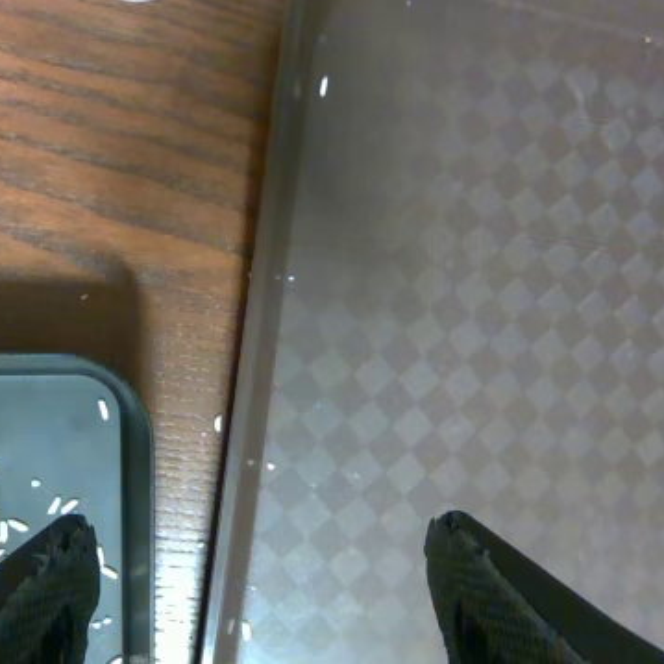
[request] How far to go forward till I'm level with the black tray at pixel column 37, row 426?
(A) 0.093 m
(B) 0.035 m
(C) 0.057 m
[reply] A
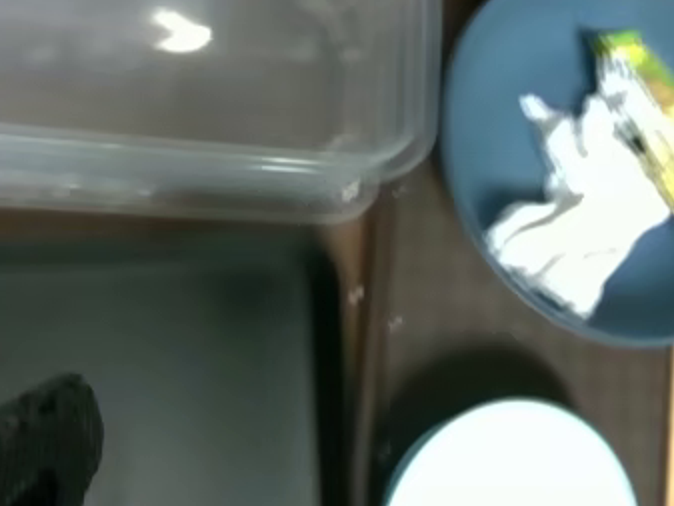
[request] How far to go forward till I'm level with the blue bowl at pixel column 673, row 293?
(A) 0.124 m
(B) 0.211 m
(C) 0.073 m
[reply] B
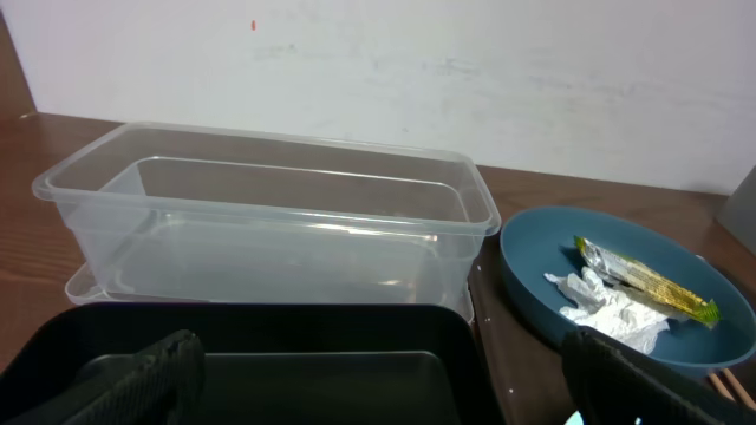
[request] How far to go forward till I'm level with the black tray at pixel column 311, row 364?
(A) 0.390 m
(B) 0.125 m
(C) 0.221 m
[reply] B
